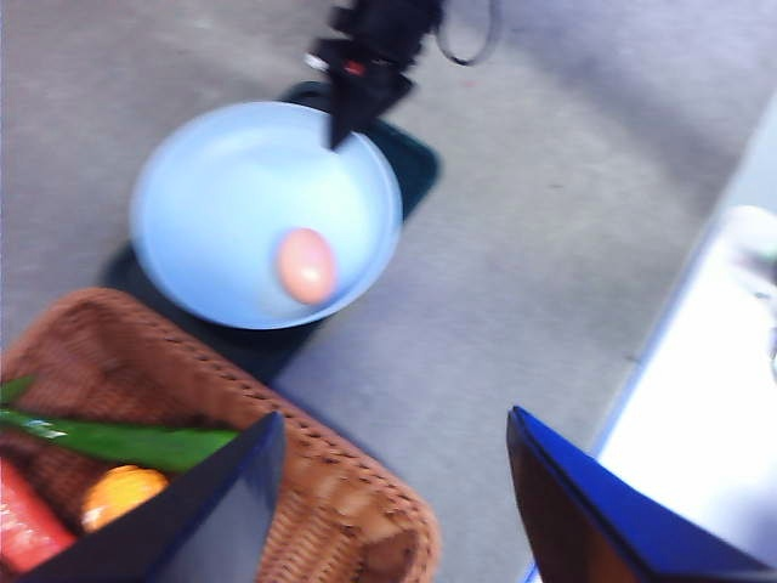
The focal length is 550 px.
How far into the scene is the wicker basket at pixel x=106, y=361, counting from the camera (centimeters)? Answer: That's 40.4 cm.
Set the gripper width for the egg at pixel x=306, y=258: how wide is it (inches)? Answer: Approximately 1.8 in.
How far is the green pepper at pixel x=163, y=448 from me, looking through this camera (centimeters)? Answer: Looks like 35.8 cm.
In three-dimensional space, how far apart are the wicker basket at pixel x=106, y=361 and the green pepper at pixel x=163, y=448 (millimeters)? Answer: ~92 mm
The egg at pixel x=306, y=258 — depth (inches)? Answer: The camera is 16.7 in from the egg at pixel x=306, y=258.
